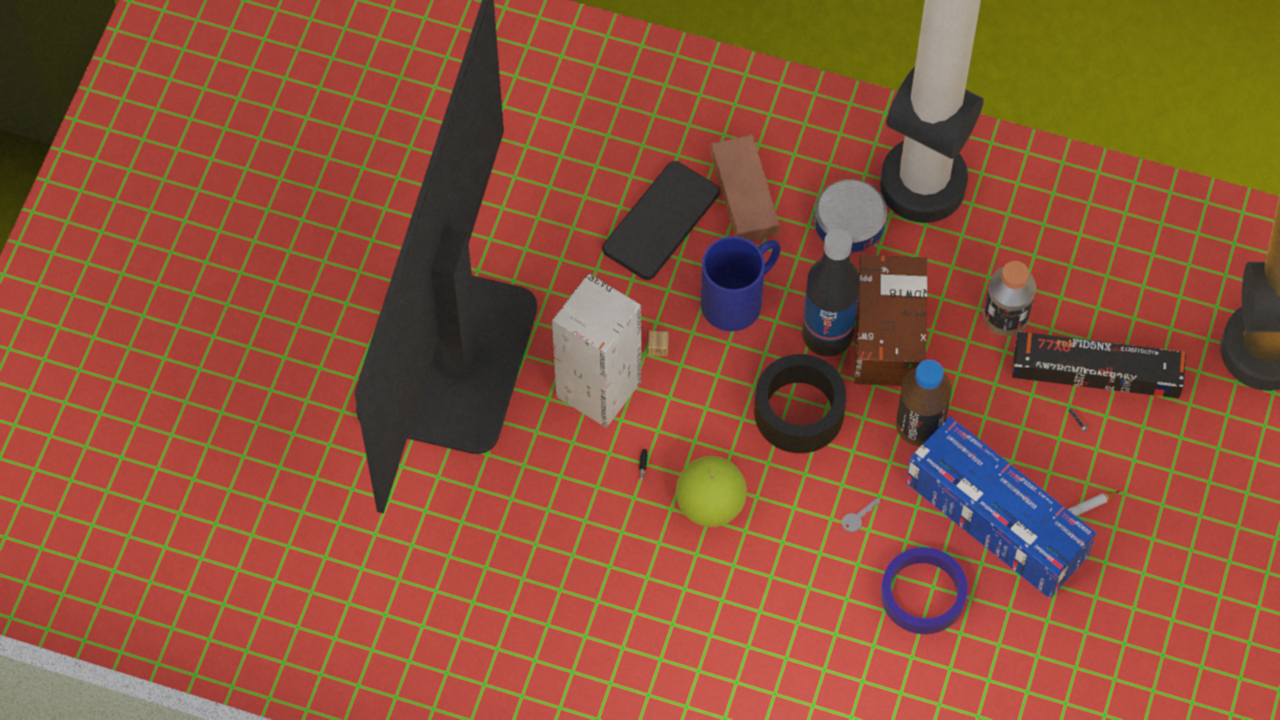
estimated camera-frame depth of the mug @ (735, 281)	3.78 m
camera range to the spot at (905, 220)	3.82 m
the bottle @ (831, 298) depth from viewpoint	3.62 m
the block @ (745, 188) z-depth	3.81 m
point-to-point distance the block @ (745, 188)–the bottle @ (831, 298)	0.26 m
